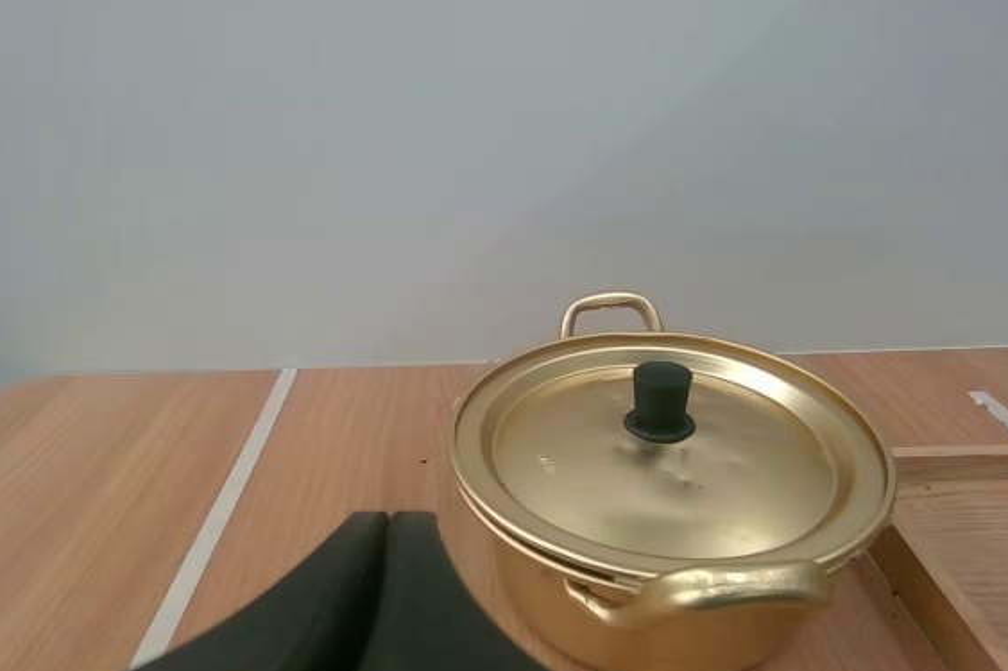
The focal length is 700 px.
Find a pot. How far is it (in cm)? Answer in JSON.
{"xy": [675, 489], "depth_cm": 24.8}
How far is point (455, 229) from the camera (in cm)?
45.1
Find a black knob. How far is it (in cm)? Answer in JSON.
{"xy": [659, 421], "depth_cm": 27.0}
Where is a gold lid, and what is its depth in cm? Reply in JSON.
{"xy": [783, 475], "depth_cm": 25.4}
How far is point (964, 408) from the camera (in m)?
0.416
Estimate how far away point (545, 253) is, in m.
0.458
